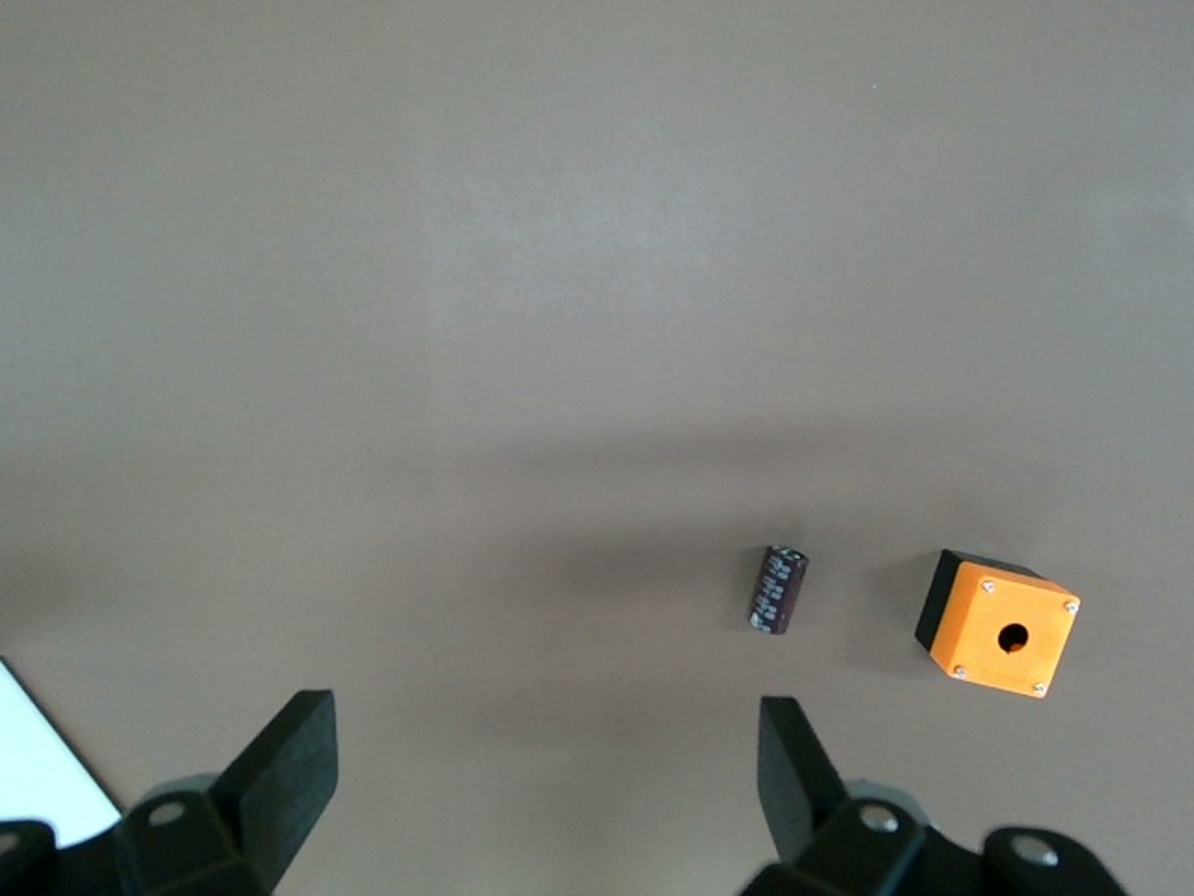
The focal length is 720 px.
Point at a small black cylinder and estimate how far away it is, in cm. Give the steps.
Location: (780, 588)
Opposite edges: (763, 631), (790, 547)
Size in pixels = √((790 − 763)² + (631 − 547)²) = 88 px
True size ≈ 6.6 cm
Distance from the camera = focal length × true size / size in pixels = 720 × 6.6 / 88 = 54.0 cm
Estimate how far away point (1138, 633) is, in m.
0.555
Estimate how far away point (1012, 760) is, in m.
0.579
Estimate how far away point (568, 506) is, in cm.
55.6
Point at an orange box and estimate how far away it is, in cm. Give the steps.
Location: (997, 626)
Opposite edges: (979, 683), (1012, 568)
Size in pixels = √((1012 − 979)² + (683 − 568)²) = 120 px
True size ≈ 8.3 cm
Distance from the camera = focal length × true size / size in pixels = 720 × 8.3 / 120 = 49.8 cm
